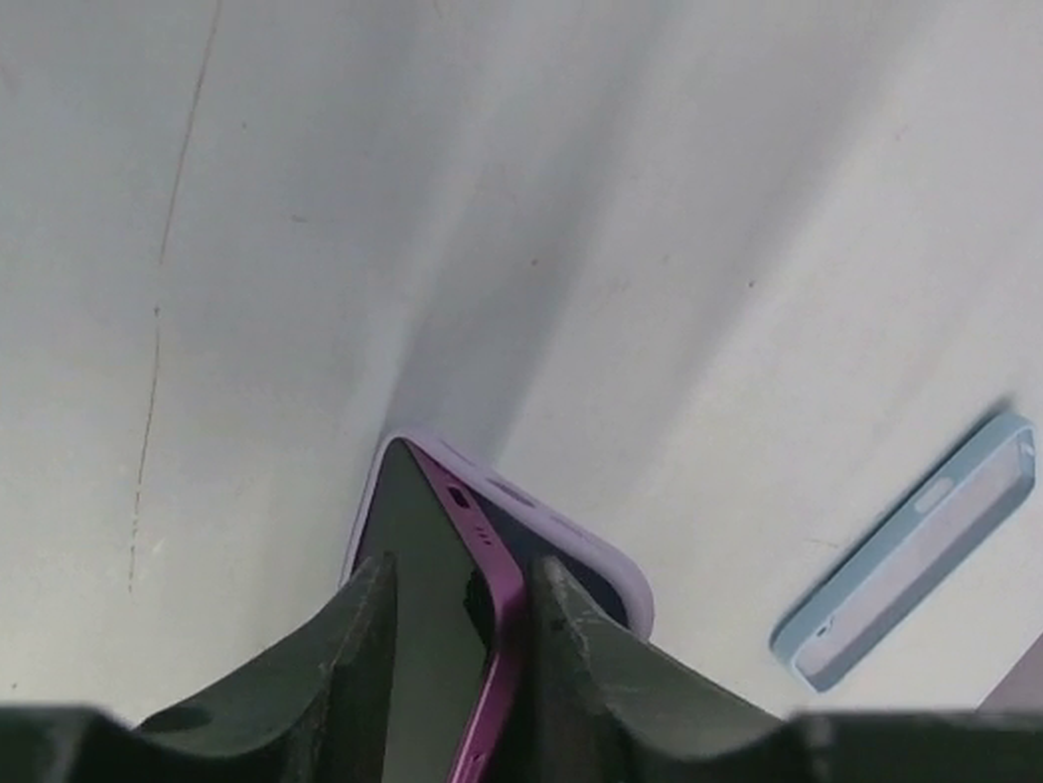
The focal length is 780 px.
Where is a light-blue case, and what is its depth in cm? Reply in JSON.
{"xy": [910, 577], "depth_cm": 37.4}
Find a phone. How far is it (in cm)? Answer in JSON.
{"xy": [497, 632], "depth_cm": 12.7}
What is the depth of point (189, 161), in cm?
13.5
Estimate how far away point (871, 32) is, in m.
0.194
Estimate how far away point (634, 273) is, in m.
0.198
